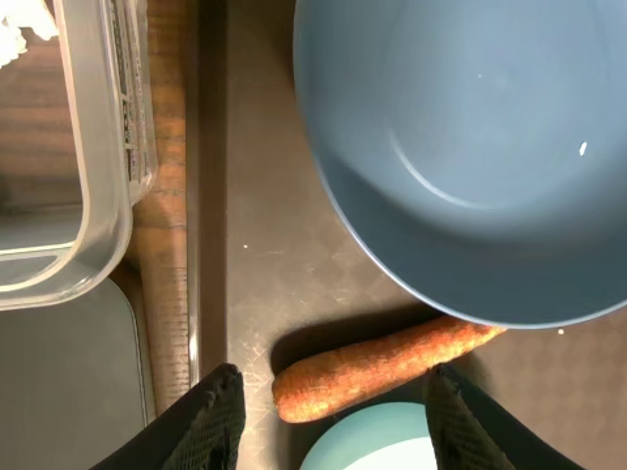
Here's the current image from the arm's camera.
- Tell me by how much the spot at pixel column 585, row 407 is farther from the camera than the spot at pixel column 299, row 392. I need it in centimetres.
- 5.9cm.
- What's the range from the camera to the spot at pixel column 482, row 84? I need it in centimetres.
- 19.2cm.
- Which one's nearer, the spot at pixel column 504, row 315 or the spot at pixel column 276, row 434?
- The spot at pixel column 504, row 315.
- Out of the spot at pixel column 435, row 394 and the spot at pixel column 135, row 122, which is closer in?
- The spot at pixel column 435, row 394.
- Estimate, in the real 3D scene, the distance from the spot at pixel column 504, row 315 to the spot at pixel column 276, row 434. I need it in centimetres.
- 12.6cm.
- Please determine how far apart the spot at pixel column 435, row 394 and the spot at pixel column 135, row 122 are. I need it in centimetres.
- 13.5cm.
